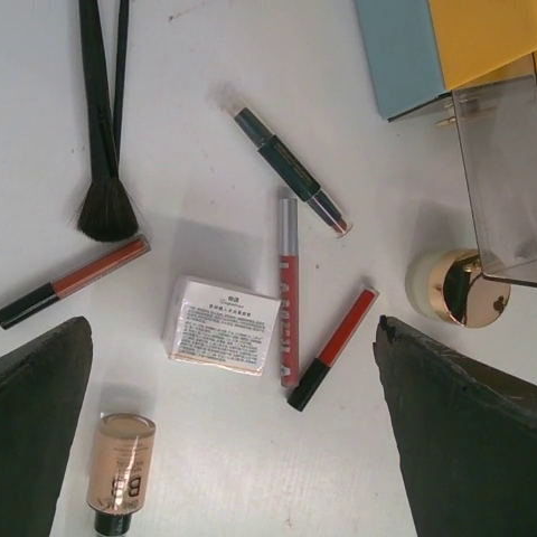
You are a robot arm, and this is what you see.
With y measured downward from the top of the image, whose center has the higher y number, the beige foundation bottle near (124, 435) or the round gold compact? the beige foundation bottle
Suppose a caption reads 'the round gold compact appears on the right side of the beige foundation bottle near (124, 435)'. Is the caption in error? no
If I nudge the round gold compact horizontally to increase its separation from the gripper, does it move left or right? right
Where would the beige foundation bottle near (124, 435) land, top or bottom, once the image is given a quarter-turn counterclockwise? bottom
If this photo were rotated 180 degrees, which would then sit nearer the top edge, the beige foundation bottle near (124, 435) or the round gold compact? the beige foundation bottle
